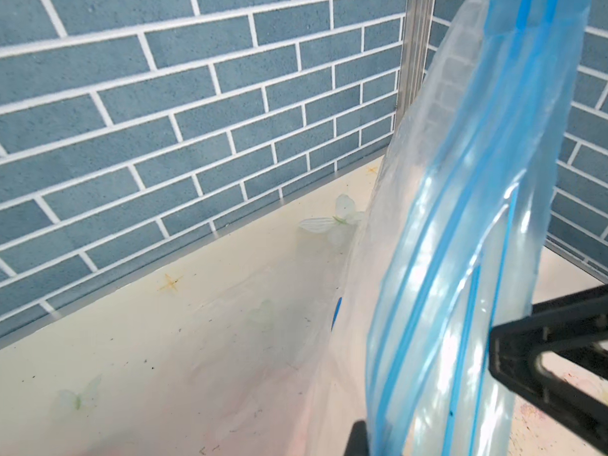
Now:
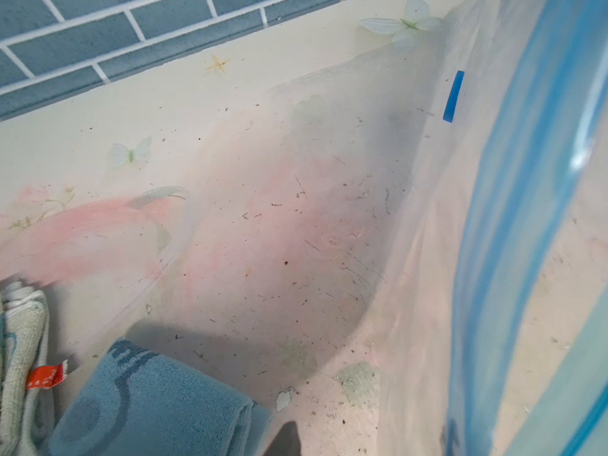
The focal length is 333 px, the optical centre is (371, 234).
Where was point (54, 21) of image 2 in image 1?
[5, 277]
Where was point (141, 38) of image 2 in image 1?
[93, 270]
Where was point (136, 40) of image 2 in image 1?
[88, 272]
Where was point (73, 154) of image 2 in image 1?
[11, 412]
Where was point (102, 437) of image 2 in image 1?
out of view
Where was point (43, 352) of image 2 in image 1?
out of view
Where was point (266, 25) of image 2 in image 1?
[216, 234]
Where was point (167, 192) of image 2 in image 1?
[118, 439]
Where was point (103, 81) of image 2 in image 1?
[50, 315]
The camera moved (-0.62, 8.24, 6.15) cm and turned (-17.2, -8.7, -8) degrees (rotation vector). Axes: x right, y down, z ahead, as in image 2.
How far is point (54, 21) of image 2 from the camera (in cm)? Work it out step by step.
In image 1: (5, 277)
Lens distortion: small, but non-square pixels can throw off triangulation
Depth ≈ 34.6 cm
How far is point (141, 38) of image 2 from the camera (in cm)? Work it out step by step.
In image 1: (93, 270)
Lens distortion: small, but non-square pixels can throw off triangulation
Depth ≈ 40.0 cm
